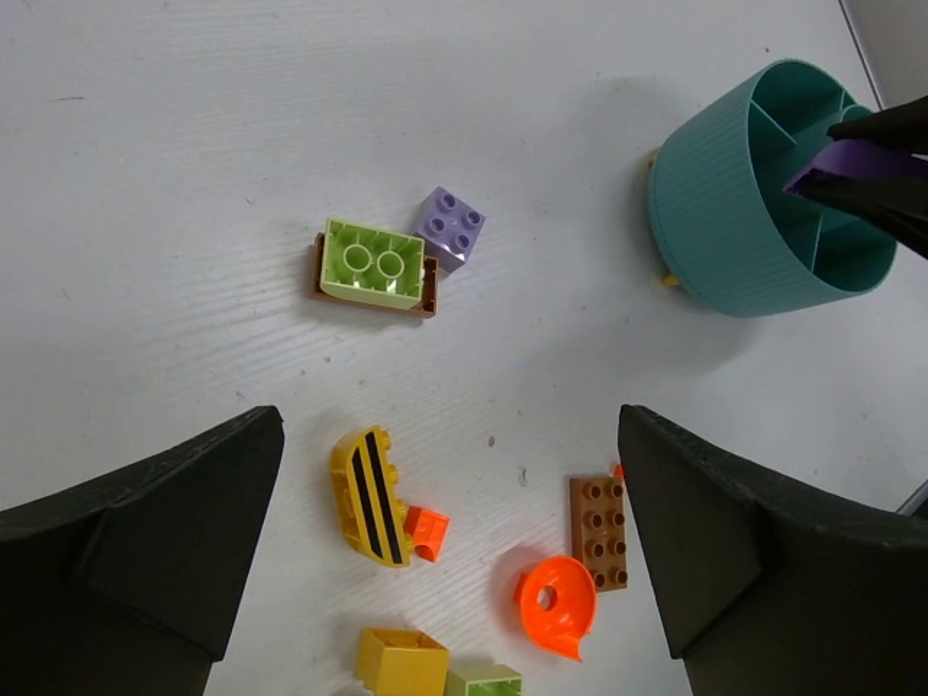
If you guide a person facing the camera toward the teal divided bowl at [756, 250] by clock directions, with 12 straight ahead, is it closer to 3 o'clock or 9 o'clock?
Answer:
9 o'clock
To hide the teal divided bowl at [756, 250], which half of the photo should you cover, the left or right?
Answer:
right
